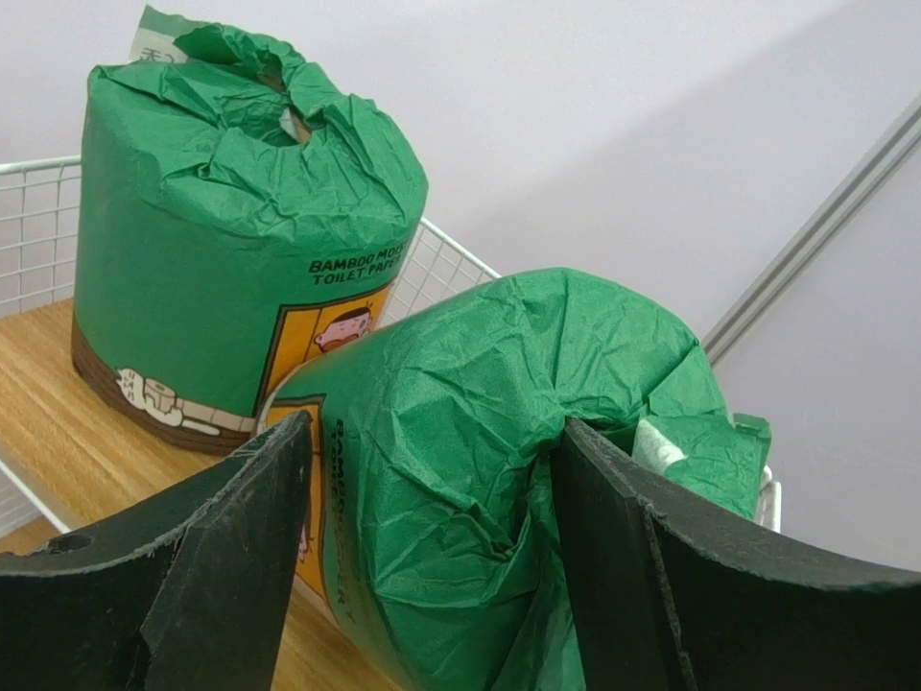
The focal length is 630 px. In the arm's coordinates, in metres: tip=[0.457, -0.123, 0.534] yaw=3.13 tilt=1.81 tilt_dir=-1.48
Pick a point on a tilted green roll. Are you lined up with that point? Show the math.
Tilted green roll: pixel (488, 389)
Where the gripper would land if lowered vertically: (430, 430)
Error right in the picture ≈ 0.005 m
Error up in the picture ≈ -0.005 m, ignoring height (the point only appears above the landing spot because of the viewpoint)
Picture right, in the arm's axes = (cos(yaw), sin(yaw)) = (cos(3.13), sin(3.13)) = (-1.000, 0.012)
Picture up, in the arm's axes = (-sin(yaw), cos(yaw)) = (-0.012, -1.000)
Move = error right × picture right + error up × picture up = 0.005 × (-1.000, 0.012) + (-0.005) × (-0.012, -1.000) = (-0.005, 0.005) m
Goal = tip + move = (0.457, -0.123) + (-0.005, 0.005) = (0.452, -0.118) m
Length of the move = √((-0.005)² + 0.005²) = 0.007 m
Lined up (within 0.02 m)? 0.007 < 0.02, so yes
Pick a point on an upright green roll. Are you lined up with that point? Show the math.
Upright green roll: pixel (229, 216)
Where the gripper would land if lowered vertically: (430, 430)
Error right in the picture ≈ -0.066 m
Error up in the picture ≈ 0.055 m
Picture right, in the arm's axes = (cos(yaw), sin(yaw)) = (cos(3.13), sin(3.13)) = (-1.000, 0.012)
Picture up, in the arm's axes = (-sin(yaw), cos(yaw)) = (-0.012, -1.000)
Move = error right × picture right + error up × picture up = -0.066 × (-1.000, 0.012) + 0.055 × (-0.012, -1.000) = (0.065, -0.056) m
Goal = tip + move = (0.457, -0.123) + (0.065, -0.056) = (0.522, -0.179) m
Length of the move = √(0.065² + (-0.056)²) = 0.086 m
Lined up (within 0.02 m)? 0.086 ≥ 0.02, so no
